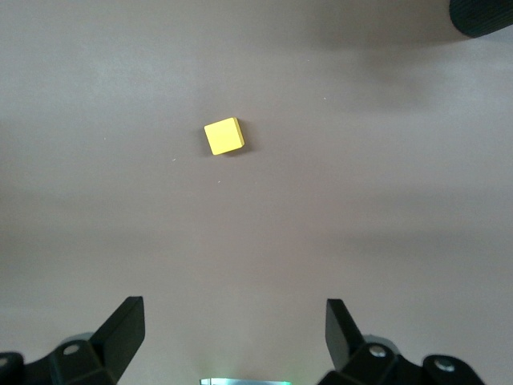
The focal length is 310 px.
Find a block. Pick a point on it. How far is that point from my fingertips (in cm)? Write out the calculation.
Where the fingertips would meet: at (238, 306), depth ≈ 16.4 cm
Block: at (225, 138), depth ≈ 49.8 cm
Ahead = object depth − fingertip depth = 49.8 − 16.4 = 33.4 cm
Right of the fingertips ≈ -4.2 cm
Down from the fingertips ≈ -14.8 cm
Distance = √(ahead² + right² + down²) = √(33.4² + (-4.2)² + (-14.8)²) = 36.8 cm
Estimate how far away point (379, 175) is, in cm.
54.5
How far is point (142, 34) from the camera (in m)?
0.512
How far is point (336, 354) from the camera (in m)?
0.126
